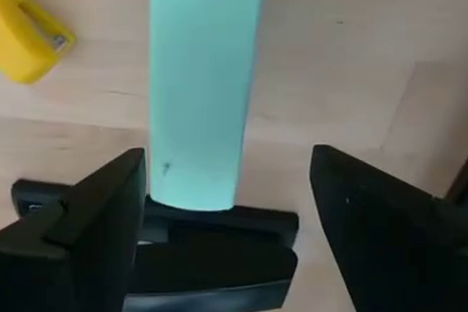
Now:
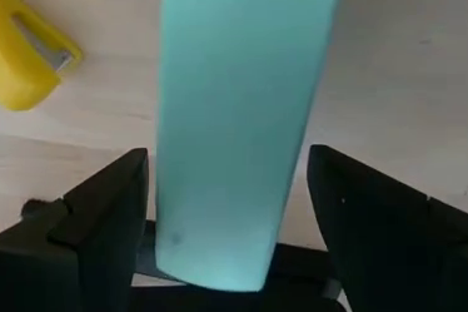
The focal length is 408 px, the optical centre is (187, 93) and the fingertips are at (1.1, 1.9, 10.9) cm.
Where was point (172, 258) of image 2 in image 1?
[162, 185]
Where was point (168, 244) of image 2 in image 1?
[159, 170]
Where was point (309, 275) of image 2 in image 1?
[268, 229]
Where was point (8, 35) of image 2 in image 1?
[17, 21]
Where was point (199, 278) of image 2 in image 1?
[183, 202]
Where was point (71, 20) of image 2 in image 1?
[67, 11]
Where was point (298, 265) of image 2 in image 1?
[259, 222]
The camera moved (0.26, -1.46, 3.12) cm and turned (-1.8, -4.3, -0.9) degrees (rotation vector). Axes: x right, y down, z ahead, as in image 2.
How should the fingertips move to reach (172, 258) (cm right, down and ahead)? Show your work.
Same point in image 1: (162, 185)
Lens distortion: small
With the camera's turn undone = (162, 185) rotated by (1.8, 4.3, 0.9) degrees = (191, 171)
Disparity in y = 171 - 258 = -87 px
Pixels from centre = 171 - 93 = 78 px
Depth = (focal length · move down - pixels from centre · move ahead) / disparity = (408 · (-1.46) - 78 · 3.12) / (-87) = (-595.68 - 243.36) / (-87) = -839.04 / (-87) = 9.6 cm
Right of the camera = (x - centre x) · depth / focal length = (172 - 187) · 9.6 / 408 = -0.4 cm
Down from the camera = (y - centre y) · depth / focal length = (258 - 93) · 9.6 / 408 = 3.9 cm
Offset = (right, down, depth) - fingertips = (-0.4, 3.9, 9.6) - (1.1, 1.9, 10.9) = (-1.5, 2.0, -1.3) cm
Would the fingertips close on that exact spot? maybe
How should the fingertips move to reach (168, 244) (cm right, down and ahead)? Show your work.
Same point in image 1: (159, 170)
Lens distortion: small
With the camera's turn undone = (159, 170) rotated by (1.8, 4.3, 0.9) degrees = (189, 156)
Disparity in y = 156 - 244 = -88 px
Pixels from centre = 156 - 93 = 63 px
Depth = (focal length · move down - pixels from centre · move ahead) / disparity = (408 · (-1.46) - 63 · 3.12) / (-88) = (-595.68 - 196.56) / (-88) = -792.24 / (-88) = 9.0 cm
Right of the camera = (x - centre x) · depth / focal length = (168 - 187) · 9.0 / 408 = -0.4 cm
Down from the camera = (y - centre y) · depth / focal length = (244 - 93) · 9.0 / 408 = 3.3 cm
Offset = (right, down, depth) - fingertips = (-0.4, 3.3, 9.0) - (1.1, 1.9, 10.9) = (-1.5, 1.4, -1.9) cm
Would the fingertips close on that exact spot? yes
